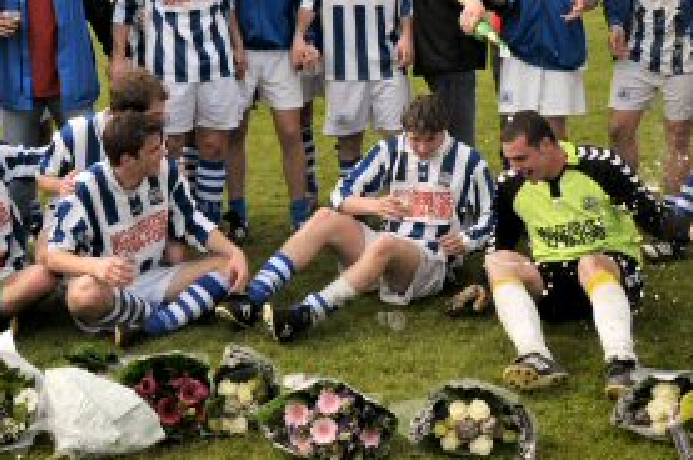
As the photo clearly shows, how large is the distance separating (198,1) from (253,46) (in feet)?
1.77

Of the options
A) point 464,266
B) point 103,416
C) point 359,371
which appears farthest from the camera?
point 464,266

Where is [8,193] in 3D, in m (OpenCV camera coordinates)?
(-1.78, -0.19, 6.04)

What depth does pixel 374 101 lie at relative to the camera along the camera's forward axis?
7.02m

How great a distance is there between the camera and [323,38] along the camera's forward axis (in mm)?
6932

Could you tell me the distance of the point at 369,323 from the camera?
5.77 m

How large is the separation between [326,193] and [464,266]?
6.72 ft

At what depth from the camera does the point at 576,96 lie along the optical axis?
6.94 metres

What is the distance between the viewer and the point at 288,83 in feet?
22.9

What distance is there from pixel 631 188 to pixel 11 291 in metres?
3.03

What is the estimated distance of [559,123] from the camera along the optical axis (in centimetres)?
702

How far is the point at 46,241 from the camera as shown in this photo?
5751mm

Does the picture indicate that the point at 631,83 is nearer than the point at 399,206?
No

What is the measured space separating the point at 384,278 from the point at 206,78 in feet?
5.49

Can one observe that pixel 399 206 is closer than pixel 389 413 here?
No

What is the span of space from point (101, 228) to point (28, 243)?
690mm

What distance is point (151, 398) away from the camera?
14.8 ft

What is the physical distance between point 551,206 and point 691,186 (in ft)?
3.46

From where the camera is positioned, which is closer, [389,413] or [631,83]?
[389,413]

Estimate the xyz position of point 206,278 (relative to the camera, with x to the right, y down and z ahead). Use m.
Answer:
(-0.70, 0.24, 5.74)

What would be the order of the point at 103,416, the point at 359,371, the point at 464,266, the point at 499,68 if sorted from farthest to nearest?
1. the point at 499,68
2. the point at 464,266
3. the point at 359,371
4. the point at 103,416

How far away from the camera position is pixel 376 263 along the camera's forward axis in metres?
5.62

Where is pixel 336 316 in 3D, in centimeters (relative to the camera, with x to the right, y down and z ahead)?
(-5, 44, 588)
